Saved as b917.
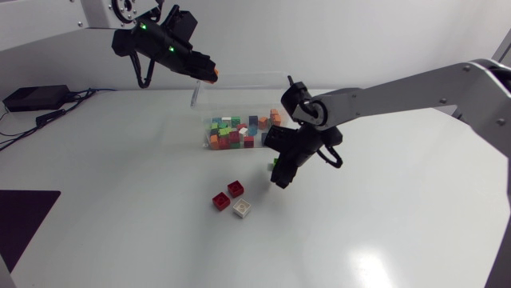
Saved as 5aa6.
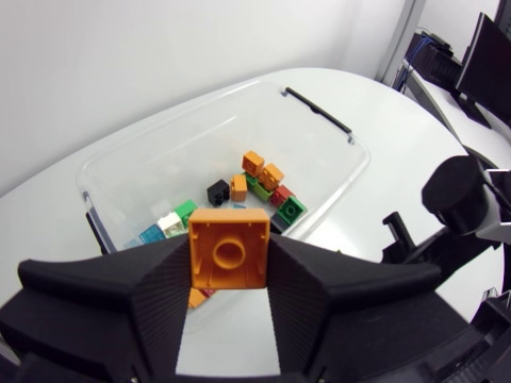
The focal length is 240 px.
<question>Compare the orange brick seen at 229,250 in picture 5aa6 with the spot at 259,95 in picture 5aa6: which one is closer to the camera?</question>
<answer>the orange brick seen at 229,250 in picture 5aa6</answer>
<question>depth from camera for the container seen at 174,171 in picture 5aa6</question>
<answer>around 29.7 cm</answer>
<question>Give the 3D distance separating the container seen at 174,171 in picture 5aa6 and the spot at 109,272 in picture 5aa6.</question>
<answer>around 26.3 cm</answer>
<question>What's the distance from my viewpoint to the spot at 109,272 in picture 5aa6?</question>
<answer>around 4.8 cm</answer>
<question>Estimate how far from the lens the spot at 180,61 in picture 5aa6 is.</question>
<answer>around 45.3 cm</answer>
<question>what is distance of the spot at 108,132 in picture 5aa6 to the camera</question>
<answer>around 45.3 cm</answer>
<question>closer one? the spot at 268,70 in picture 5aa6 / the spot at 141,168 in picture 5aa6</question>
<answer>the spot at 141,168 in picture 5aa6</answer>
